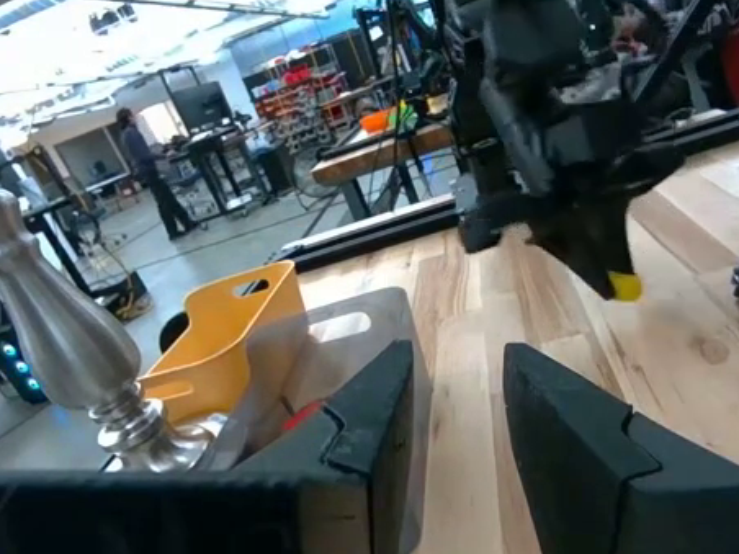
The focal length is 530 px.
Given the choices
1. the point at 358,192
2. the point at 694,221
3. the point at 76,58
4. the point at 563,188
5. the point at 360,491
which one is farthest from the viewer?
the point at 76,58

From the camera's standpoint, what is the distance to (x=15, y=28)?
432.6 centimetres

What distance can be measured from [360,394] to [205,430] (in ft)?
1.24

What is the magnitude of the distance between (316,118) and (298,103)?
20.6 centimetres

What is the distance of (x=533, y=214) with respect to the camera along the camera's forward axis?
386 mm

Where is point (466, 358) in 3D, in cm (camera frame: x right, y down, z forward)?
(8.3, 6.9, 44.0)

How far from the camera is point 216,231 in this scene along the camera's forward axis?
5.37 m

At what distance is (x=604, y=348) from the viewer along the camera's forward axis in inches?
14.90

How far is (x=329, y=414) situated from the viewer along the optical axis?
0.243 feet

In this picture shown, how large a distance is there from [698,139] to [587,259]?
41.8 centimetres

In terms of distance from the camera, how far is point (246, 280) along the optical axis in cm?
63.0

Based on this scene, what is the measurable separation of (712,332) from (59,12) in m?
5.37

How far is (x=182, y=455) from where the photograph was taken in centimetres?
37.9

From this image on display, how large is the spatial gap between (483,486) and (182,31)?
5.25 metres

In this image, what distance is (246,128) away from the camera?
16.662 ft

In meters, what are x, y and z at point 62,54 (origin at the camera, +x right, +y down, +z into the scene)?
(-2.484, -1.814, 4.551)

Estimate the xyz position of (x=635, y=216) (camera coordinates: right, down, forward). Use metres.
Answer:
(0.296, -0.067, 0.564)

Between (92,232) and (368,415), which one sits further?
(92,232)

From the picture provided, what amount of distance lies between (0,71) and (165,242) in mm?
1823

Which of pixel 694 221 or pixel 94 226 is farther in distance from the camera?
pixel 94 226

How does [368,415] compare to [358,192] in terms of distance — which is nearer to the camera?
[368,415]

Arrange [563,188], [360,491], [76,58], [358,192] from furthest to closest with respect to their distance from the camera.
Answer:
[76,58], [358,192], [563,188], [360,491]

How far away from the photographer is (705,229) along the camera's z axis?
477mm
